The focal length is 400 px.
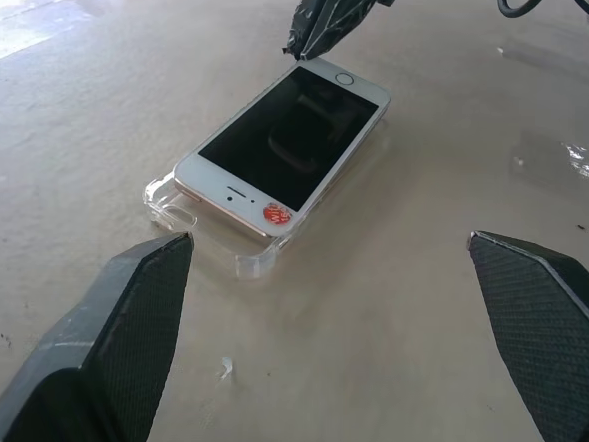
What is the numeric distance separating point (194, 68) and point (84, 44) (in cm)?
6.6

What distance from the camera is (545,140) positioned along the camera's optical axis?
0.230 meters

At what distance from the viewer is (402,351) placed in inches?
5.19

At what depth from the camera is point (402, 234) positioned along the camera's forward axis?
16.7 cm

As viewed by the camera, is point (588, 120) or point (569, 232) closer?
point (569, 232)

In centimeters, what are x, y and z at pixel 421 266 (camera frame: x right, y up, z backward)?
(5.1, -1.8, -15.7)

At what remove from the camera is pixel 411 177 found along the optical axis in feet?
0.632

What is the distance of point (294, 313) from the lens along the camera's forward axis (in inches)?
5.38

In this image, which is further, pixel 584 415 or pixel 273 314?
pixel 273 314

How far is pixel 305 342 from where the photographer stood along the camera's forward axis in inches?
5.12

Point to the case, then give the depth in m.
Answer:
(175, 205), 0.159 m

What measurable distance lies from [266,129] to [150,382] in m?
0.129

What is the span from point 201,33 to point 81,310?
237 millimetres

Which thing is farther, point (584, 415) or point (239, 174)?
point (239, 174)

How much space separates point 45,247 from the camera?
13.8cm

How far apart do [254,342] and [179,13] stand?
238 millimetres

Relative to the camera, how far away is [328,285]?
14.6 cm

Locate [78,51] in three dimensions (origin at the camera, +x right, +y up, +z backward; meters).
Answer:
(-0.123, 0.097, -0.223)
